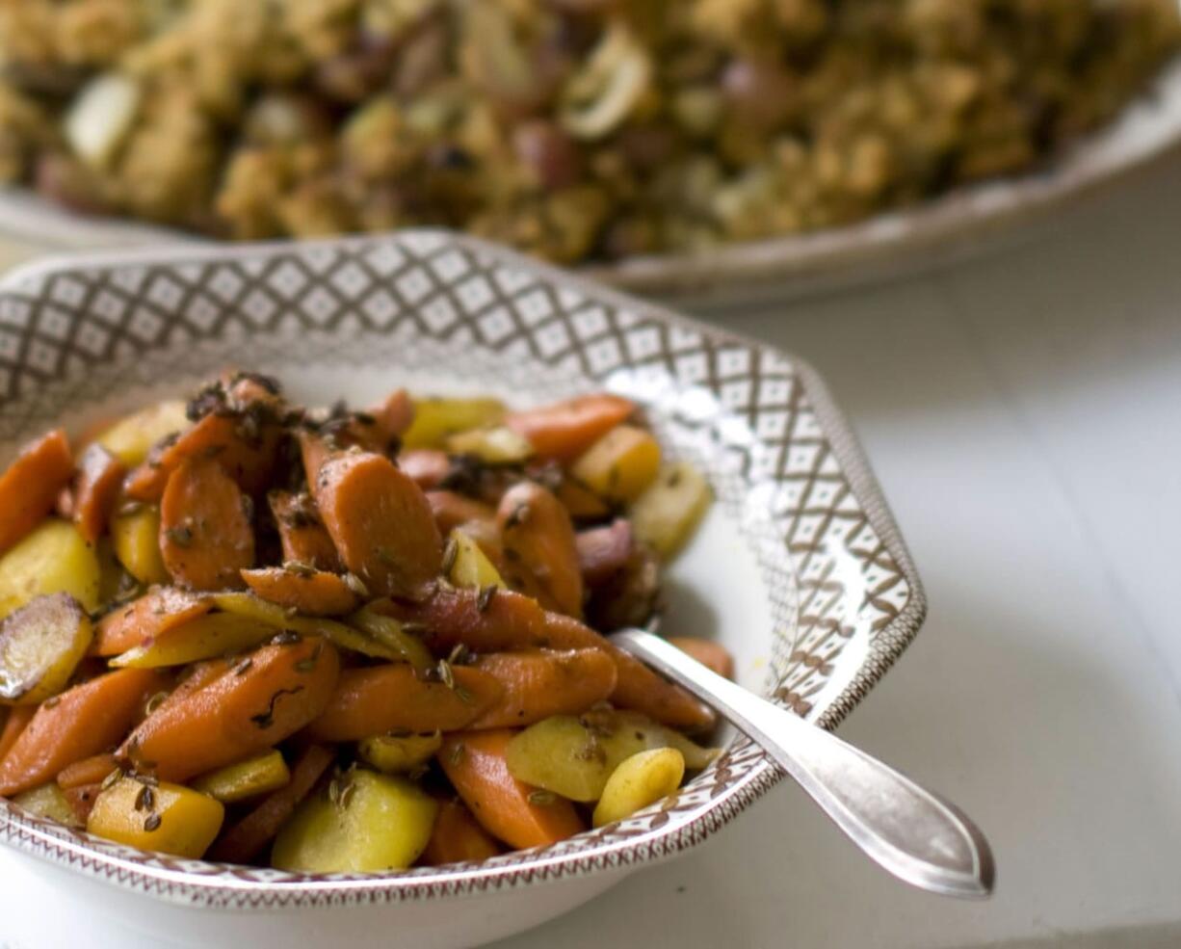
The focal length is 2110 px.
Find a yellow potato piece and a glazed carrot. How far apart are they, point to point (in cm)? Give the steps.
Yellow potato piece: at (590, 750), depth ≈ 56.0 cm
Glazed carrot: at (236, 710), depth ≈ 54.3 cm
Gap across the image ≈ 9.2 cm
Depth gap = 56.0 - 54.3 = 1.7 cm
Distance = √(gap across the image² + depth gap²) = √(9.2² + 1.7²) = 9.4 cm
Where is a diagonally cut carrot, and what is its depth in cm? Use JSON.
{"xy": [503, 792], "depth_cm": 54.8}
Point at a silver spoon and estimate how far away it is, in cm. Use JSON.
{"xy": [845, 782], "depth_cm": 50.4}
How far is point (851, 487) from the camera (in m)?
0.613
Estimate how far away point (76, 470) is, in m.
0.634
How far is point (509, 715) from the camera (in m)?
0.562
